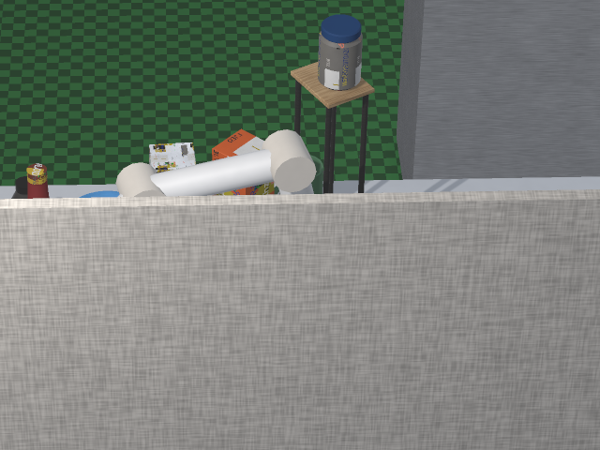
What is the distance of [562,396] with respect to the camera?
3.194m

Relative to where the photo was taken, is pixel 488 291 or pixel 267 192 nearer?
pixel 488 291

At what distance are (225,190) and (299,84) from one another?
0.836 ft

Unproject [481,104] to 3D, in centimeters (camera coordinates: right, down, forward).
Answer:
(36.4, -24.2, 467.5)

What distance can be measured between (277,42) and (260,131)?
353 mm

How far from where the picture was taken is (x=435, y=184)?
383.6 centimetres

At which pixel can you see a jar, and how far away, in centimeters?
(339, 52), 344.2 centimeters

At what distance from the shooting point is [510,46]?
459.1 cm

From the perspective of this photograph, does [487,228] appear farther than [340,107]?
No

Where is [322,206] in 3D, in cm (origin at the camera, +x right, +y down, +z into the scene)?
(2.8, -2.3, 296.6)

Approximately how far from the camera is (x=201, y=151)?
5.059 meters

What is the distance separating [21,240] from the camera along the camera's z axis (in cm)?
297.3

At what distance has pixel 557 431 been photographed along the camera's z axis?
323.5cm

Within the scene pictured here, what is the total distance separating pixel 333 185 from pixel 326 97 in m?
0.259

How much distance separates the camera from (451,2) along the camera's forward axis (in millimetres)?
4520

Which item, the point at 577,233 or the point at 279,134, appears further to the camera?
the point at 279,134

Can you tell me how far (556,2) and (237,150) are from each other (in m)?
1.169

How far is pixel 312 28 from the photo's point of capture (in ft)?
17.870
